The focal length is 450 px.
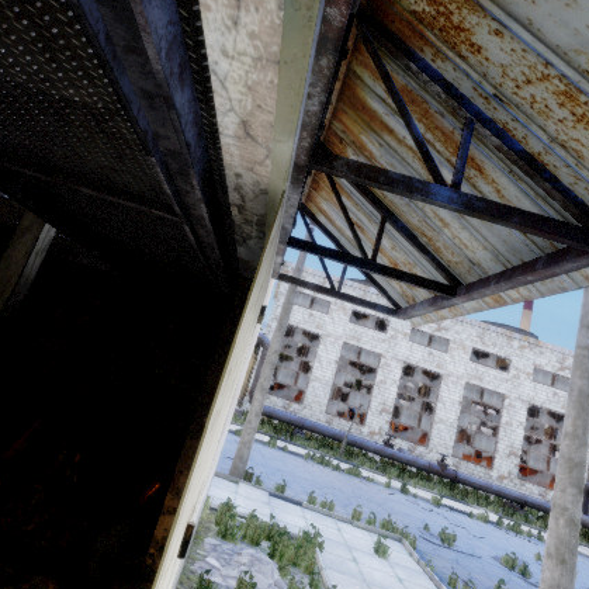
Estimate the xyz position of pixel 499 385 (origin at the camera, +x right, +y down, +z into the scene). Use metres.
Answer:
(14.42, 6.21, 34.49)

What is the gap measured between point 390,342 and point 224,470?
21128 mm

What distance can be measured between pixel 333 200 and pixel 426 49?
225 cm

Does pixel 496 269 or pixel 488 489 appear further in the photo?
pixel 488 489

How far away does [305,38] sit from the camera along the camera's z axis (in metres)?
1.09

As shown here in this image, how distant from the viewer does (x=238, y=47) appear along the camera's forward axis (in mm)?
1204

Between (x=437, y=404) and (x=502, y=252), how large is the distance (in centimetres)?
3315

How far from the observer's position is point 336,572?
1033cm

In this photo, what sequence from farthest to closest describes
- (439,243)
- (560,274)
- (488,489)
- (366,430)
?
(366,430)
(488,489)
(439,243)
(560,274)

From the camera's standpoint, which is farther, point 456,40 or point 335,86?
point 335,86

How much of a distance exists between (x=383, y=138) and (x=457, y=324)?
33992mm

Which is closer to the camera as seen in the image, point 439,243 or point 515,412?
point 439,243

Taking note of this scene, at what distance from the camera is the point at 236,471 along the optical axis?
1463 cm

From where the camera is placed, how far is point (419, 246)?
11.6 ft

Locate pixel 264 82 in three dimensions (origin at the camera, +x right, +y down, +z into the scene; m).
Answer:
(-0.09, -0.67, 1.34)

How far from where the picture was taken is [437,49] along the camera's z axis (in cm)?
204

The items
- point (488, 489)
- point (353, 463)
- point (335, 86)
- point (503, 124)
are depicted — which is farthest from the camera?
point (488, 489)

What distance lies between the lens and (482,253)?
3017 millimetres

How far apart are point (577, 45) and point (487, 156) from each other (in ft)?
2.51

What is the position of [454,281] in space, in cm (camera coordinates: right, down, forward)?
(119, -12, 352)

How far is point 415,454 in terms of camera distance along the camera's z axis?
109 ft

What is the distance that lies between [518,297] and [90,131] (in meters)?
2.85

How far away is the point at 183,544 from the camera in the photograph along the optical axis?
3088mm
